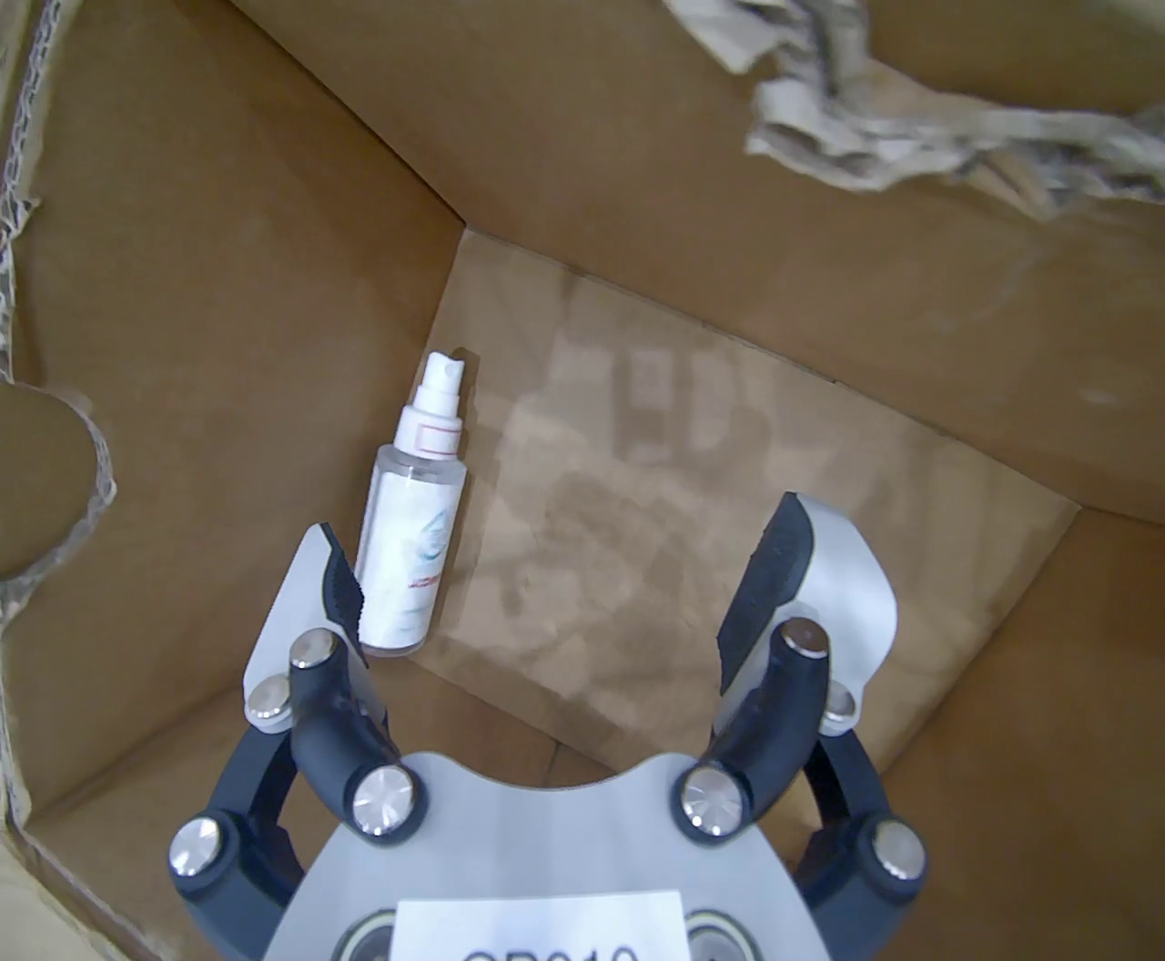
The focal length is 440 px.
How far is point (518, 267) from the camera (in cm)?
20.3
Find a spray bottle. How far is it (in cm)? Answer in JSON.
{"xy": [414, 536], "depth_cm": 20.4}
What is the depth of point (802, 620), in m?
0.074
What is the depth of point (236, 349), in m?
0.130
